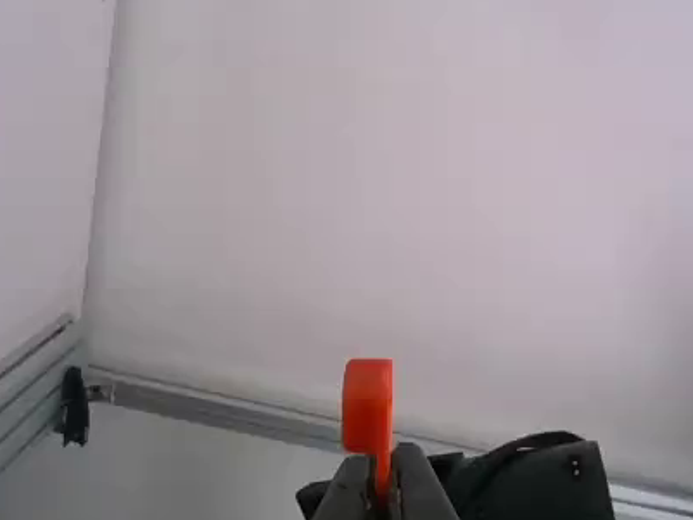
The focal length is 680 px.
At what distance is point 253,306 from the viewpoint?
0.96m

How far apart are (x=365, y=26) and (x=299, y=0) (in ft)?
0.29

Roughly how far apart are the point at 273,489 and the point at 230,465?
0.249 ft

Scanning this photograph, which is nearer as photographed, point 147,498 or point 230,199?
point 230,199

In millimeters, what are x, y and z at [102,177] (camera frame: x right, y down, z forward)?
(-332, -114, 933)

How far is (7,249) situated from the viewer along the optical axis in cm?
74.5

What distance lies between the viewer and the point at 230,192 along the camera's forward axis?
0.92m

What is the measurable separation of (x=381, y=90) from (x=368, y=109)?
0.03 meters

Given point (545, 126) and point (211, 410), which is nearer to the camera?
point (545, 126)

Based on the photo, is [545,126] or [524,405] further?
[524,405]

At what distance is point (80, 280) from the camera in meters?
0.96

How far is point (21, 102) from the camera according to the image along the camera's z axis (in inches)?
27.58

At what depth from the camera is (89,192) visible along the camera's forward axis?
0.92 m

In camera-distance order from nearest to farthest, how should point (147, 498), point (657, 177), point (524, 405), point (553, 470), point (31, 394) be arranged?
1. point (553, 470)
2. point (31, 394)
3. point (657, 177)
4. point (524, 405)
5. point (147, 498)

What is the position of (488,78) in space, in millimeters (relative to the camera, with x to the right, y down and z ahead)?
(184, -235, 858)

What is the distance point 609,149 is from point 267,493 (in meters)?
0.71

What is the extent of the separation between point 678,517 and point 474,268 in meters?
0.48

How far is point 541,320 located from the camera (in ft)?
3.07

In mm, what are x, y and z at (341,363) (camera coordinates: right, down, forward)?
(-6, 148, 977)

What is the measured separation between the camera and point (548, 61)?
33.34 inches

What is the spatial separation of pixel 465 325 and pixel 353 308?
0.524 feet

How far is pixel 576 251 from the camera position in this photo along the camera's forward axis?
0.91m

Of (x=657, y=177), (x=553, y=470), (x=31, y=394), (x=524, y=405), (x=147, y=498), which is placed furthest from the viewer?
(x=147, y=498)
